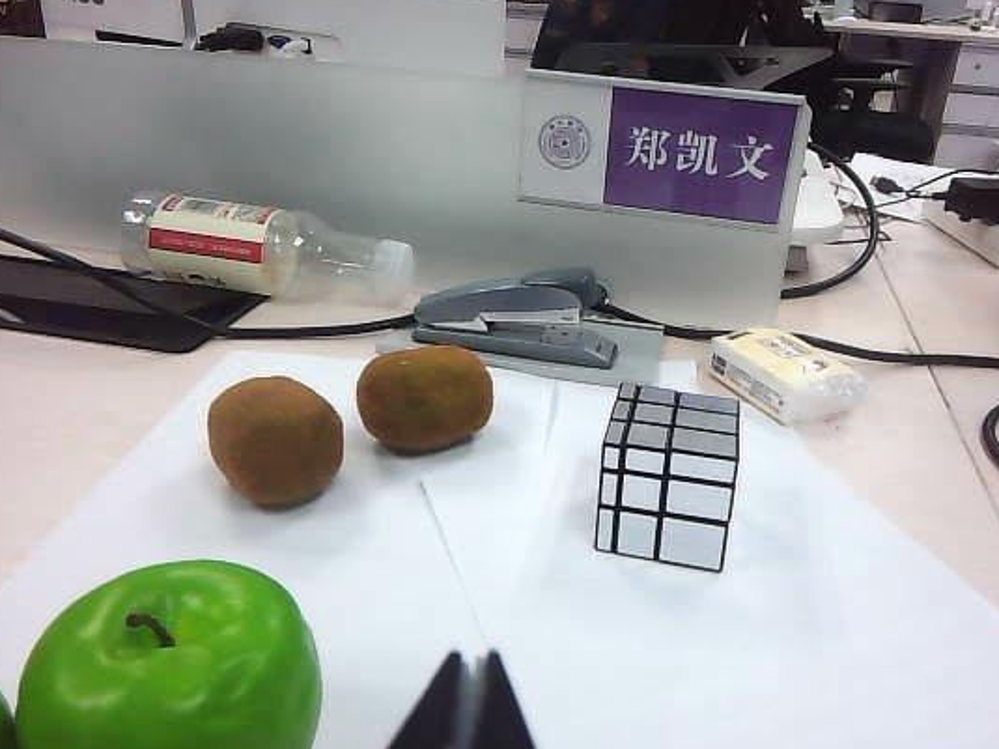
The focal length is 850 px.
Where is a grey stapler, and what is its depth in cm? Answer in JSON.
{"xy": [525, 316], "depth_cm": 54.9}
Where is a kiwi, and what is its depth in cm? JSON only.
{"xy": [275, 438], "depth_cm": 38.3}
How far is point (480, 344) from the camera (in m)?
0.555
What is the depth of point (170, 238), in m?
0.600
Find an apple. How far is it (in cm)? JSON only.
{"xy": [176, 673], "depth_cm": 22.4}
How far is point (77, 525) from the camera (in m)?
0.382
